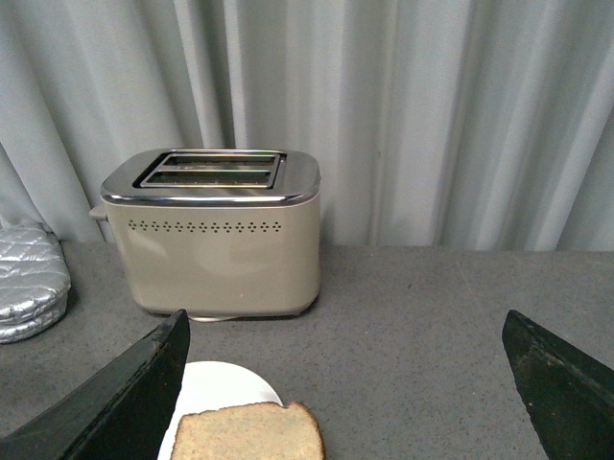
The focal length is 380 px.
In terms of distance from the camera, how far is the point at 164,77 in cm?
54.4

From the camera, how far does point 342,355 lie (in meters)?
0.45

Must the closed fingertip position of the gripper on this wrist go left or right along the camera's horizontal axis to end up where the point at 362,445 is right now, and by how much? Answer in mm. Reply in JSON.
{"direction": "right", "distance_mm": 43}

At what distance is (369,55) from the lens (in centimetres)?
53.1

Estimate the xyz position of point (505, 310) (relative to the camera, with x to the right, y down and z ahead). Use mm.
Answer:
(266, 103, 512)

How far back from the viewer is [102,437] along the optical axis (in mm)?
64

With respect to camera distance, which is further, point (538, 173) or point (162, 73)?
point (538, 173)

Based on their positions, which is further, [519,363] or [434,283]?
[434,283]

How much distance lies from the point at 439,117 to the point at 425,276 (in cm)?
23.4

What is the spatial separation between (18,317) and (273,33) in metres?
0.50

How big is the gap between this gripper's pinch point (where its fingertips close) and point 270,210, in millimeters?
312

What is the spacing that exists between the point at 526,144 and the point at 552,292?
221 millimetres

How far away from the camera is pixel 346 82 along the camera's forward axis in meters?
0.53

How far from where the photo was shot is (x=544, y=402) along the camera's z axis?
0.275ft

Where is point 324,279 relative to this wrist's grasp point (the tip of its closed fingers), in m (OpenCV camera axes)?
(0.018, 0.044, 0.472)

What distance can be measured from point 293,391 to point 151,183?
27.6cm

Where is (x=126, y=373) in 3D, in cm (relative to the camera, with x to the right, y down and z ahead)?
(-3.5, 2.7, 7.3)

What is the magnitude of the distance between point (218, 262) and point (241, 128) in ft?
0.77

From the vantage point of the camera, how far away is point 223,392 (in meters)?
0.40

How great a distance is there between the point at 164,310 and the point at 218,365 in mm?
120

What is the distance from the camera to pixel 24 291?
1.568ft

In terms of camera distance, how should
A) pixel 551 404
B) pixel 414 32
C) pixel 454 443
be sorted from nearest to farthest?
pixel 551 404
pixel 454 443
pixel 414 32

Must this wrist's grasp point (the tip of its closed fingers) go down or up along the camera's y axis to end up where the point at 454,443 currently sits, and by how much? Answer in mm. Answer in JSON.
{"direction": "down", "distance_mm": 174}

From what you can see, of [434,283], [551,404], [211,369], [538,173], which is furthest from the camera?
[538,173]

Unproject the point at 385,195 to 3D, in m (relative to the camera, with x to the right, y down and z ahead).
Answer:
(0.133, -0.068, 0.657)

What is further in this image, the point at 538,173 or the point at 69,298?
the point at 538,173

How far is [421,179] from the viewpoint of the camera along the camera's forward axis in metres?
0.60
